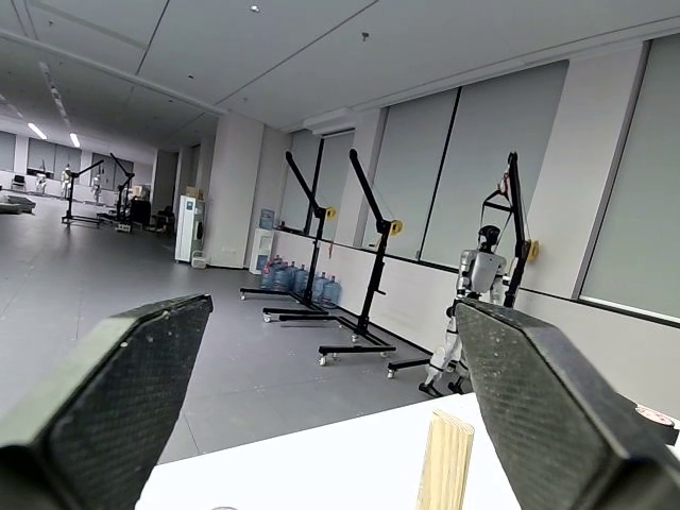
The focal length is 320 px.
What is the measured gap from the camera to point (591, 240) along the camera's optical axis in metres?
2.161

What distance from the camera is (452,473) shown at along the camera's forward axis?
11.23 inches

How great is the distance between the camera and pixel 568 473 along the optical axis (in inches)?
2.13

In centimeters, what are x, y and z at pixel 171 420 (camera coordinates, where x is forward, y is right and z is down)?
(7.8, -4.1, 3.4)

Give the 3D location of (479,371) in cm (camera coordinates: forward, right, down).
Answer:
(8.5, 3.7, 2.4)

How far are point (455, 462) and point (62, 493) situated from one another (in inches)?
12.09

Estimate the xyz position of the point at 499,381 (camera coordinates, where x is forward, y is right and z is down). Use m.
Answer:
(0.075, 0.037, 0.024)

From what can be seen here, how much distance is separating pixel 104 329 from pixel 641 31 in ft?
9.993

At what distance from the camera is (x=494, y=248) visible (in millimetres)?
2011

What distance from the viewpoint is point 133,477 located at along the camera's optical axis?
62mm

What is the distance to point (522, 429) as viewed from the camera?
6.7 centimetres

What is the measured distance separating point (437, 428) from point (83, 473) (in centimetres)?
29.4

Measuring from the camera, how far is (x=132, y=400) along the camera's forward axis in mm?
63

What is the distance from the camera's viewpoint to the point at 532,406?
0.209 feet

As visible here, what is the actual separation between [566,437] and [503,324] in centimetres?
2.6

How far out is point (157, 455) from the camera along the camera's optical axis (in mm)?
72

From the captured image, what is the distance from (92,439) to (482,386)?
8.3 cm
